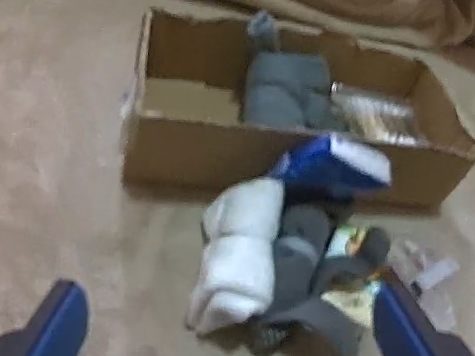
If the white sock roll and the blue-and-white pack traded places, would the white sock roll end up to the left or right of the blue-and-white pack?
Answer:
right
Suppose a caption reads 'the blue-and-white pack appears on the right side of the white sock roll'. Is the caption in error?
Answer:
no
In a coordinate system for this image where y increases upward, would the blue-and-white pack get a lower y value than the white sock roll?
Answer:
no
